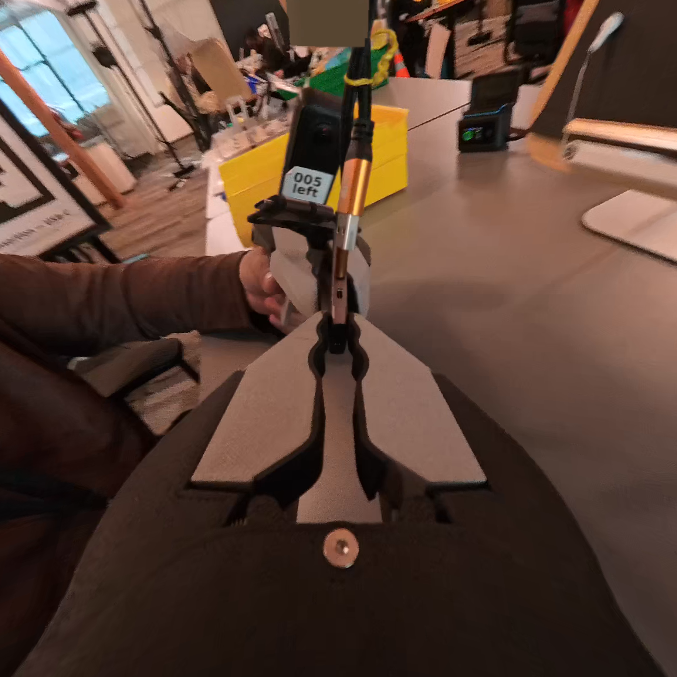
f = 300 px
Operator: Check if the yellow bin at (x=389, y=160) is closer to camera than the orange-sleeved usb-c plug at (x=353, y=188). (yes/no)
Robot: no
Operator: Taking 6 inches as the threshold, is the grey matte table at (x=523, y=334) beyond it from the camera? (yes/no)
Robot: yes
Operator: What is the direct line distance between the grey matte table at (x=523, y=334) and the yellow bin at (x=389, y=160)? A rough figure will do. Tell me briefly.
Robot: Around 13 inches.
Operator: Is it the spot at pixel (x=188, y=48) or the spot at pixel (x=674, y=125) that's farther from the camera? Answer in a sentence.
Robot: I think the spot at pixel (x=188, y=48).
Operator: Could you estimate how far the spot at pixel (x=277, y=213) is from the camera? A rough figure will do. Answer in a sentence.
Robot: It's roughly 10 inches from the lens.
Operator: Distance between the spot at pixel (x=674, y=125) and the orange-sleeved usb-c plug at (x=353, y=188) please
A rough figure will do. Tell me briefly.
Robot: Estimated: 10 inches.
Operator: What distance separates the spot at pixel (x=580, y=519) from the camera? A rough figure will do. Tell me briefly.
Robot: Maybe 7 inches.
Operator: So how far away from us is the spot at pixel (x=69, y=101) in this picture? A rough figure will do. Answer in a sentence.
Robot: Its depth is about 192 inches.
